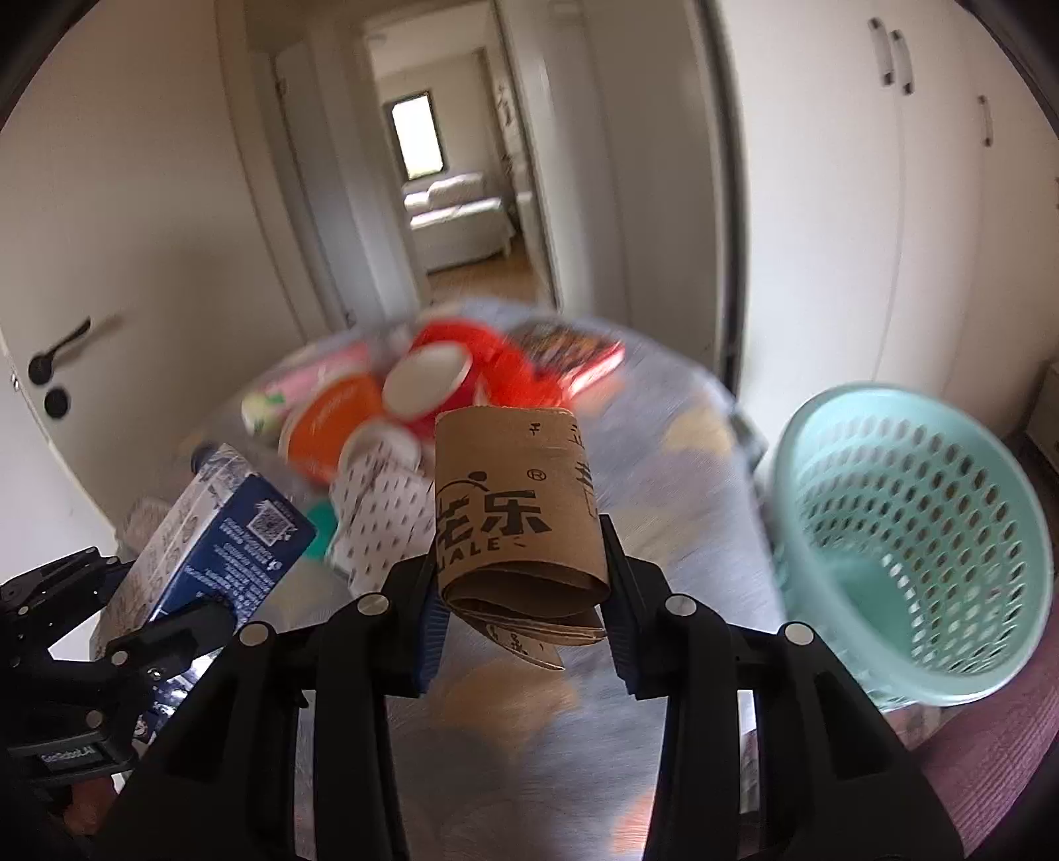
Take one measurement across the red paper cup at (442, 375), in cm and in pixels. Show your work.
Actual size: about 5.3 cm
Edge pixels: (394, 417), (470, 352)
Size in the image = sqrt((470 - 394)^2 + (417 - 352)^2) = 100 px
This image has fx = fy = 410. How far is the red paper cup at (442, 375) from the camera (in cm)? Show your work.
Depth = focal length * actual size / size in the image = 410 * 5.3 / 100 = 21.7 cm
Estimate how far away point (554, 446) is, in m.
0.110
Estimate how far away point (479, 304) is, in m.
0.443
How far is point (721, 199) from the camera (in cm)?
41.6
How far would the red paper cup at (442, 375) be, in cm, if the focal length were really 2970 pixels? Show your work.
Depth = focal length * actual size / size in the image = 2970 * 5.3 / 100 = 157.4 cm
